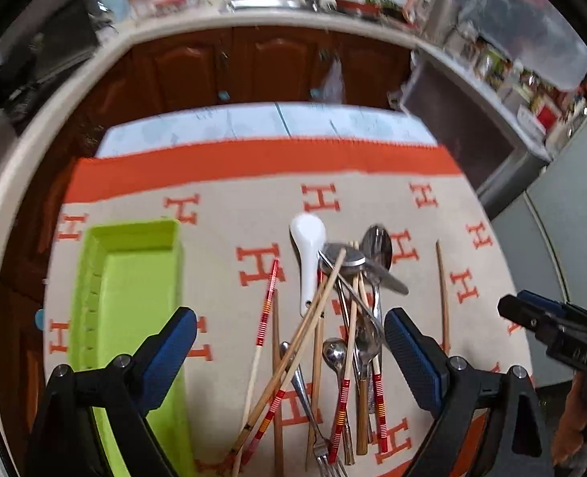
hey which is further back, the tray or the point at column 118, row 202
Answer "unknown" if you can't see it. It's the point at column 118, row 202.
